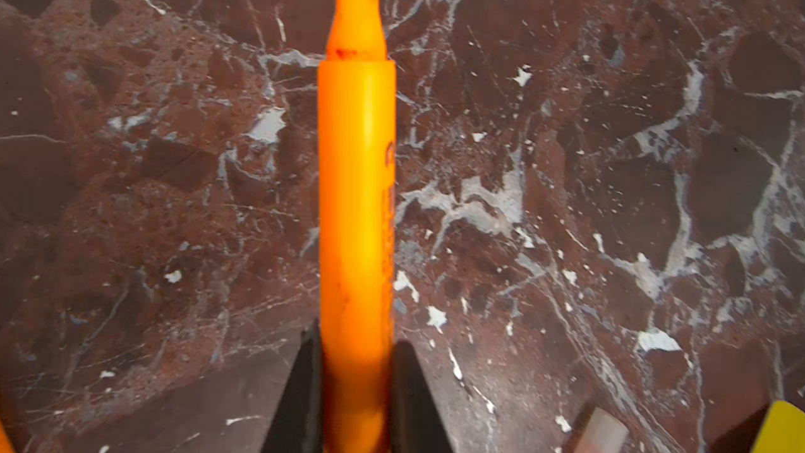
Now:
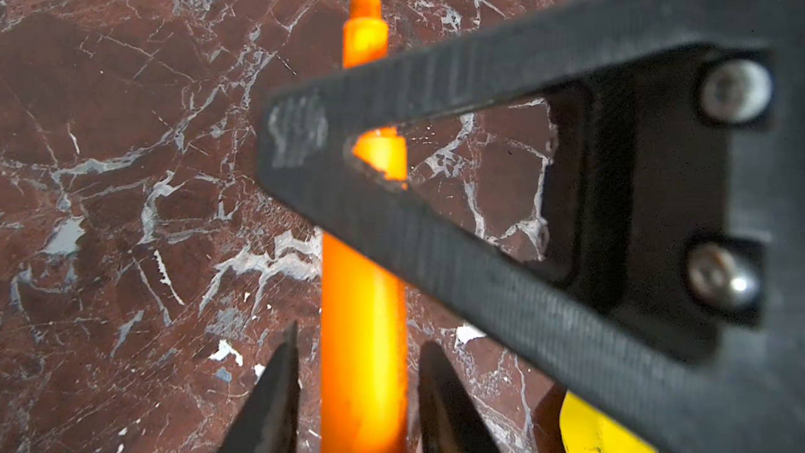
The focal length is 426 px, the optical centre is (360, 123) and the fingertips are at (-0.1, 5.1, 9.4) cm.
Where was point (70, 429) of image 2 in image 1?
[261, 313]
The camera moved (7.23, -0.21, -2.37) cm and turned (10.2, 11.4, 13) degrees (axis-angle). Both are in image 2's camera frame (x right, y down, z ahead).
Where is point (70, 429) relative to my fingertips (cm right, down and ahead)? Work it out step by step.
Same point in image 1: (261, 313)
Lens distortion: small
Corrected for the turn = (261, 313) rotated by (-10.2, -11.4, -13) degrees = (214, 461)
Disparity in x = 214 - 70 = 144 px
Pixels from centre = 214 - 360 = -146 px
Depth = (focal length * move right - pixels from centre * move ahead) / disparity = (426 * 7.23 - (-146) * (-2.37)) / 144 = (3079.98 - 346.02) / 144 = 2733.96 / 144 = 19.0 cm
Right of the camera: about -13.0 cm
Down from the camera: about 12.8 cm
From the fingertips = (right, down, depth) - fingertips = (-13.0, 12.8, 19.0) - (-0.1, 5.1, 9.4) = (-12.9, 7.7, 9.6) cm
Would the fingertips close on that exact spot? no
